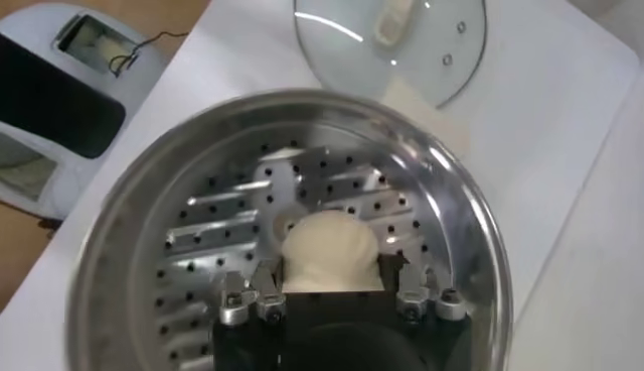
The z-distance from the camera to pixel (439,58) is 47.0 cm.
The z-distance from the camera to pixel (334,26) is 45.9 cm.
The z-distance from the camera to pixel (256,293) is 15.7 cm.
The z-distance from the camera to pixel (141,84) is 92.9 cm.
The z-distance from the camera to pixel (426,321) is 14.4 cm.
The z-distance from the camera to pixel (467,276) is 26.3 cm.
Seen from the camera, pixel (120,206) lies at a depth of 21.8 cm.
